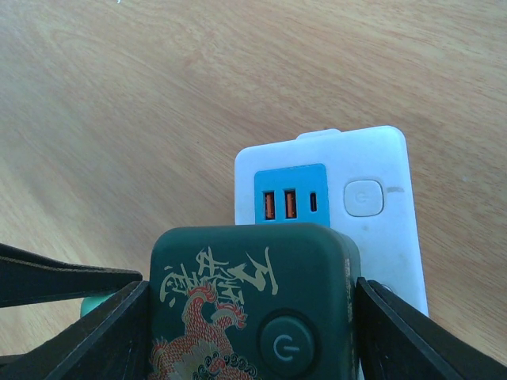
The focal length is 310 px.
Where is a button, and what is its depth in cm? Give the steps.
Location: (364, 199)
Edges: (344, 198), (383, 198)
Size in the image = 383 - 344 = 39 px
Actual size ≈ 1.5 cm
Depth = focal length × actual size / size in the image = 310 × 1.5 / 39 = 11.9 cm
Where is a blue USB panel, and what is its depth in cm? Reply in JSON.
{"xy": [291, 199], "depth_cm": 14.0}
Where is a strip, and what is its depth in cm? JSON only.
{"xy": [373, 230], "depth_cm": 12.4}
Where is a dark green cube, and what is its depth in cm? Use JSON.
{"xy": [237, 273], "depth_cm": 7.9}
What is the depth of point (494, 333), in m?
0.127
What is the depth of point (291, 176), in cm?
14.1
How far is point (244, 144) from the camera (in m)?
0.189
